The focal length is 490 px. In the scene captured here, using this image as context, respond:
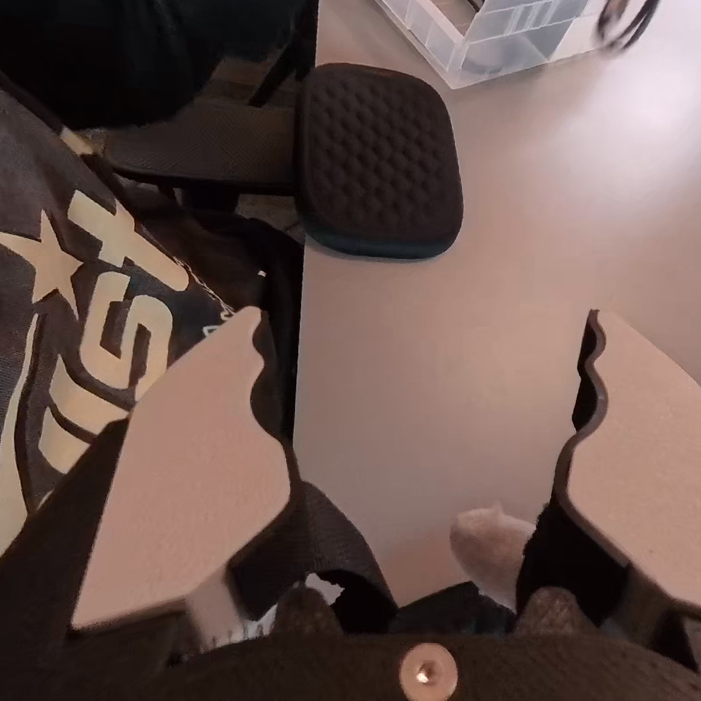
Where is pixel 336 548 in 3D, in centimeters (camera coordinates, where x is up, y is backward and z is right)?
(-5.4, -13.7, -0.2)

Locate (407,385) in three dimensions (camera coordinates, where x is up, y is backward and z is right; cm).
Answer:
(-2.2, -31.1, 4.0)

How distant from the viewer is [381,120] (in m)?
0.381

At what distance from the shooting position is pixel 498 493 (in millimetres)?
287

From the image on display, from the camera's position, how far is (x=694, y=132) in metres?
0.461

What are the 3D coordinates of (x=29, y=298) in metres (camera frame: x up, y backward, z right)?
(0.022, -0.230, -0.131)

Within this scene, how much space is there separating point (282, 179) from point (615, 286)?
29.8cm

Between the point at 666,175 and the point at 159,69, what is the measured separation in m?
0.437

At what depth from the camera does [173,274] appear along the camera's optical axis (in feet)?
0.967

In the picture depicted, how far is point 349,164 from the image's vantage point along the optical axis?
14.07 inches

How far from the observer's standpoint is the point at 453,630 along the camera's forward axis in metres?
0.240

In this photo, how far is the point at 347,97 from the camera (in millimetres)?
387

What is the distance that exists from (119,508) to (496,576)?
10.2 cm

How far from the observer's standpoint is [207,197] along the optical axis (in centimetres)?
47.6

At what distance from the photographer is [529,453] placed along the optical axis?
0.981 feet
